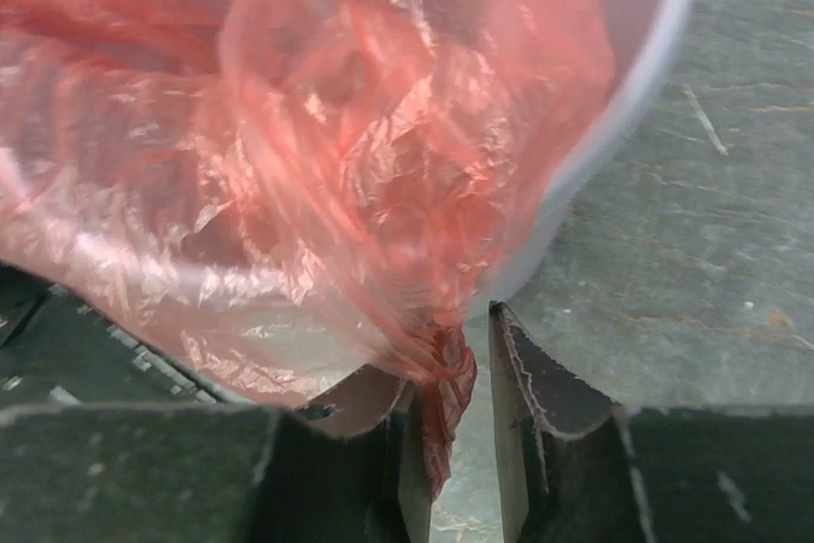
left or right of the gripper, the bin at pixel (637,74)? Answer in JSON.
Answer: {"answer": "right"}
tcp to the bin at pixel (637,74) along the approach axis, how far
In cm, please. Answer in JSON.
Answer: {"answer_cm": 5}
